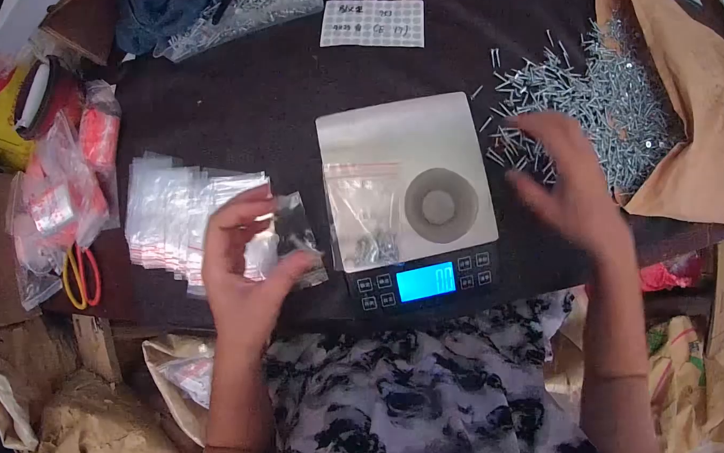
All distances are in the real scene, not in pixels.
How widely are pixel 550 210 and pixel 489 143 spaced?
127mm

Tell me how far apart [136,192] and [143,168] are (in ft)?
0.109

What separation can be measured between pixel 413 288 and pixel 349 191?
0.123m

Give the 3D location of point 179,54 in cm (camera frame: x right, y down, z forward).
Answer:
(-25.7, -22.9, 35.5)

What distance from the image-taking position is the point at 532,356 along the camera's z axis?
347 mm

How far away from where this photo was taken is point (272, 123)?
359 millimetres

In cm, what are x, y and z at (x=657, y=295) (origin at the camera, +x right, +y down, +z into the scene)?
(81.8, 21.2, 63.0)

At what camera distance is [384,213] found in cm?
31.2

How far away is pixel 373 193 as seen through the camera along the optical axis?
308mm

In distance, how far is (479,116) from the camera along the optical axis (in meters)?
0.342

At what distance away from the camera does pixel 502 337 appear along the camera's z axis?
1.278ft

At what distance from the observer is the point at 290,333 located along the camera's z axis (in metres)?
0.429

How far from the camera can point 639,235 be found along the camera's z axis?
31.7cm

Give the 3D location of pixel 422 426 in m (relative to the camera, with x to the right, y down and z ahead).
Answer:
(0.048, 0.174, 0.243)

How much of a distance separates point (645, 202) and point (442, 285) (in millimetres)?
285

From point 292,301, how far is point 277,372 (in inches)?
4.60

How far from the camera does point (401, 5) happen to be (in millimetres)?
345
